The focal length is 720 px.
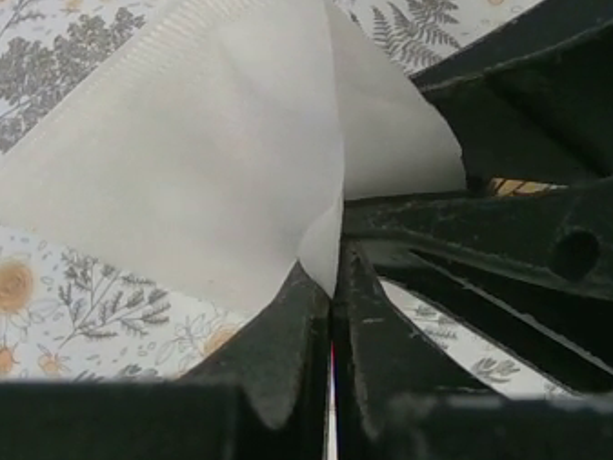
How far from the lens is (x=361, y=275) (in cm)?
12.3

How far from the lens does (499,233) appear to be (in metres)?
0.116

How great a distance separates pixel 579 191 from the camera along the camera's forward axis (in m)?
0.106

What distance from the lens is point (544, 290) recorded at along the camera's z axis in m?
0.138

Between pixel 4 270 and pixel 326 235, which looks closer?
pixel 326 235

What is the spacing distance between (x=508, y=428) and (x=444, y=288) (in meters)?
0.129

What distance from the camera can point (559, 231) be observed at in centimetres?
10.7

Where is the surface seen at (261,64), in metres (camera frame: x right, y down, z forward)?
(-0.008, -0.028, 0.121)

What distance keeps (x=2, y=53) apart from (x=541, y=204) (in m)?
0.571

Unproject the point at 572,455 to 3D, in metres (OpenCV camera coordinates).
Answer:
(0.012, 0.010, 0.032)

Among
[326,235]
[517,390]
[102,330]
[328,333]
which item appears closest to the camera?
[328,333]

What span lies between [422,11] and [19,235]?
35.6cm

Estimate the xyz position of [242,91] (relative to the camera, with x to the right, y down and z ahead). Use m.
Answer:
(-0.011, -0.024, 0.124)

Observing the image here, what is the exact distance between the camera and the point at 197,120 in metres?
0.132

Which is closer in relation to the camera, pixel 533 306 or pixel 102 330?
pixel 533 306

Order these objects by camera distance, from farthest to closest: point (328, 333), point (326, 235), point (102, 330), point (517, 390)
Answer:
point (102, 330), point (517, 390), point (326, 235), point (328, 333)

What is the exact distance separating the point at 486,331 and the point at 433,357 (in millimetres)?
76

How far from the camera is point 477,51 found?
13.5 centimetres

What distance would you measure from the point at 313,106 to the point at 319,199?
1.8cm

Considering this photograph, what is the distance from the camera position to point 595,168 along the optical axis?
0.152 m

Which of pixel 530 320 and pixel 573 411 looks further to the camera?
pixel 530 320

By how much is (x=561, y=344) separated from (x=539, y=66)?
6.4 cm

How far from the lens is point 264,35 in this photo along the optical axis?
120 mm
